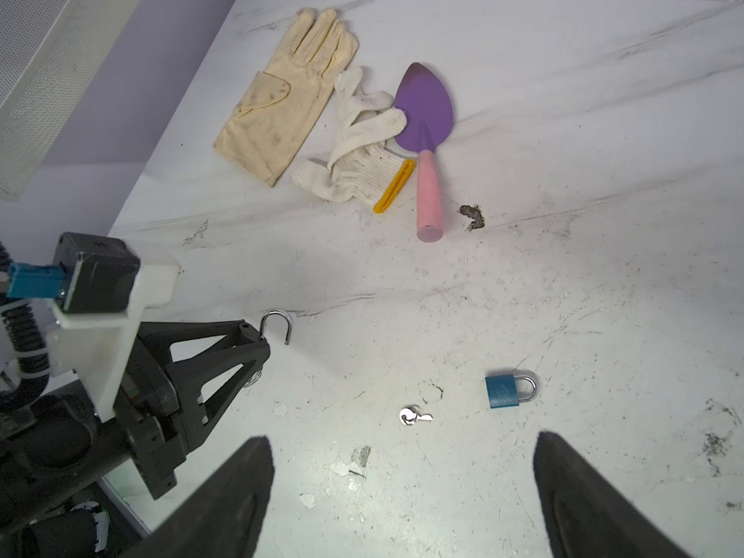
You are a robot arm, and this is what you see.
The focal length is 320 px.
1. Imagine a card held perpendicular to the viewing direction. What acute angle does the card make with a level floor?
26 degrees.
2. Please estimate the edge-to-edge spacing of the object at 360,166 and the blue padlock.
8.2 inches.
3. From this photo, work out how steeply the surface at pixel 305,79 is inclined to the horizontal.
9 degrees.
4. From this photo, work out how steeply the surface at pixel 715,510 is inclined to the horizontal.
0 degrees.
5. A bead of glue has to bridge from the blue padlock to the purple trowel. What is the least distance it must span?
4.9 inches.
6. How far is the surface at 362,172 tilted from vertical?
87 degrees.
